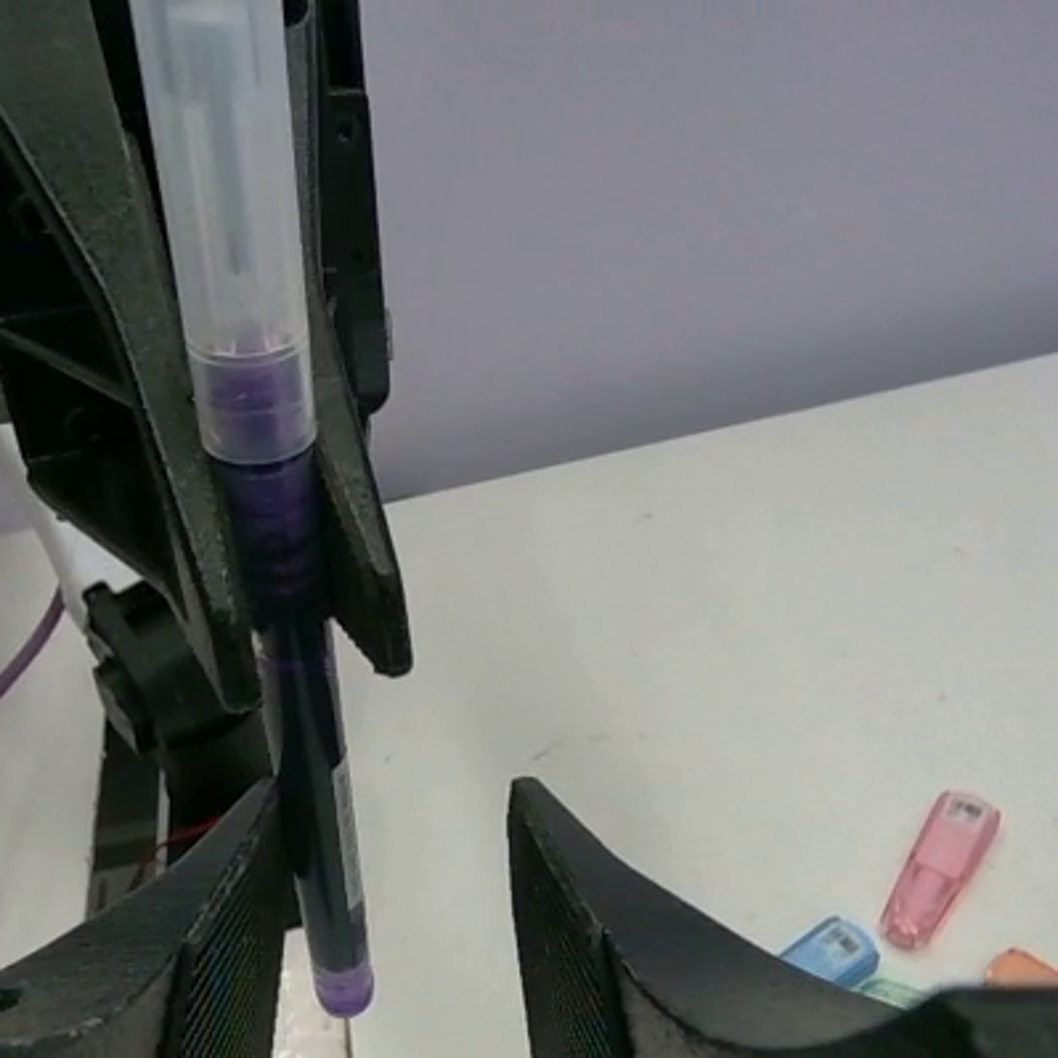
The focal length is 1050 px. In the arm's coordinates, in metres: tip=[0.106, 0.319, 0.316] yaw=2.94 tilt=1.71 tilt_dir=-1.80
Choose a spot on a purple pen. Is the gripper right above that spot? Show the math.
Purple pen: at (216, 78)
Spot straight below the gripper: (400, 777)
Gap right in the picture ≈ 0.002 m
Gap up in the picture ≈ -0.004 m
Picture right, in the arm's axes = (cos(yaw), sin(yaw)) = (cos(2.94), sin(2.94)) = (-0.980, 0.200)
Picture up, in the arm's axes = (-sin(yaw), cos(yaw)) = (-0.200, -0.980)
Move = gap right × picture right + gap up × picture up = 0.002 × (-0.980, 0.200) + (-0.004) × (-0.200, -0.980) = (-0.001, 0.004) m
Target = tip + move = (0.106, 0.319) + (-0.001, 0.004) = (0.105, 0.323) m
Distance to move = √((-0.001)² + 0.004²) = 0.004 m
Lined up (within 0.02 m)? 0.004 < 0.02, so yes
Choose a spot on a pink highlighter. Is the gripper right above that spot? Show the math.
Pink highlighter: at (958, 833)
Spot straight below the gripper: (400, 777)
Gap right in the picture ≈ 0.197 m
Gap up in the picture ≈ 0.188 m, after correcting for the viewing angle (in raw pixels, the point is below the landing spot)
Picture right, in the arm's axes = (cos(yaw), sin(yaw)) = (cos(2.94), sin(2.94)) = (-0.980, 0.200)
Picture up, in the arm's axes = (-sin(yaw), cos(yaw)) = (-0.200, -0.980)
Move = gap right × picture right + gap up × picture up = 0.197 × (-0.980, 0.200) + 0.188 × (-0.200, -0.980) = (-0.231, -0.145) m
Target = tip + move = (0.106, 0.319) + (-0.231, -0.145) = (-0.125, 0.174) m
Distance to move = √((-0.231)² + (-0.145)²) = 0.273 m
Lined up (within 0.02 m)? 0.273 ≥ 0.02, so no
